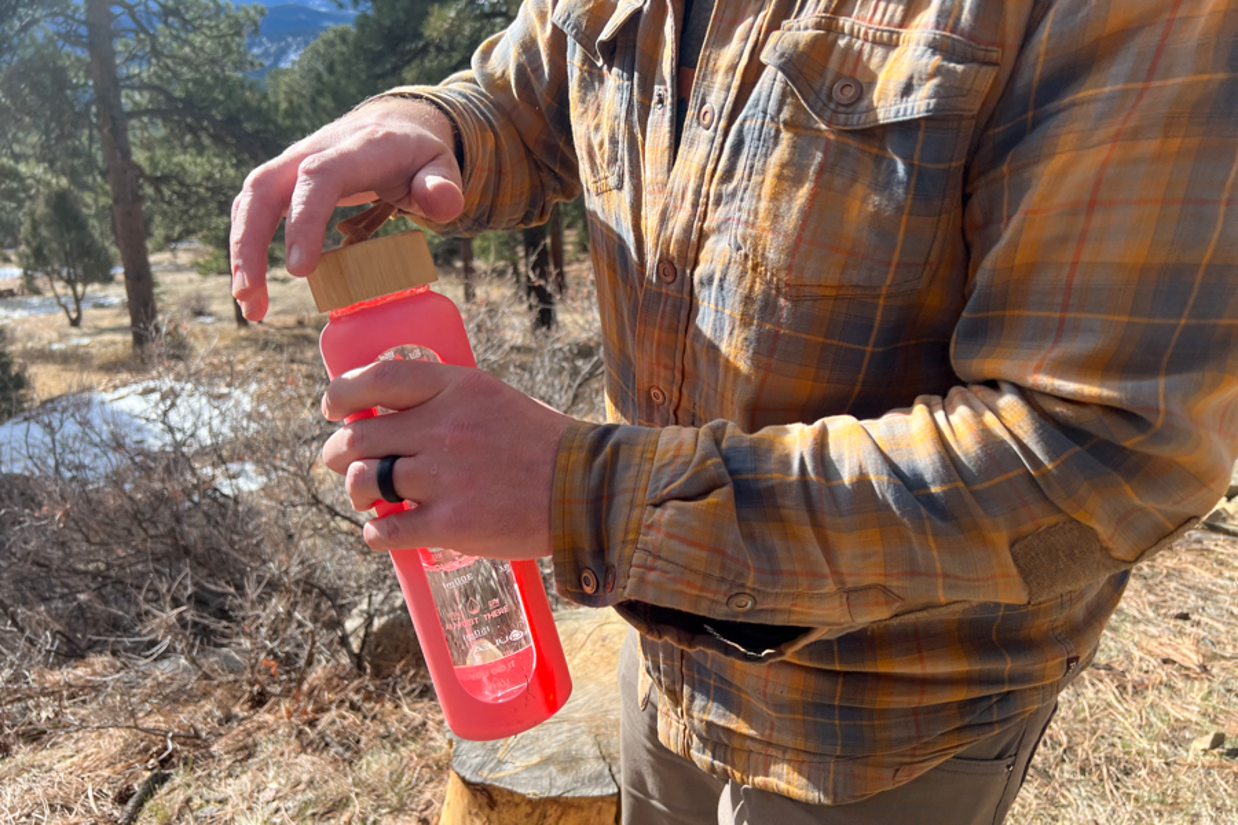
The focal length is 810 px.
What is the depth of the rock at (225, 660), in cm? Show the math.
Edges: (197, 655), (247, 665)
Real size ≈ 23.7 cm
Apparent size = sqrt((247 - 197)^2 + (665 - 655)^2) = 51 px
Distance = focal length * real size / apparent size = 810 * 23.7 / 51 = 376.4 cm
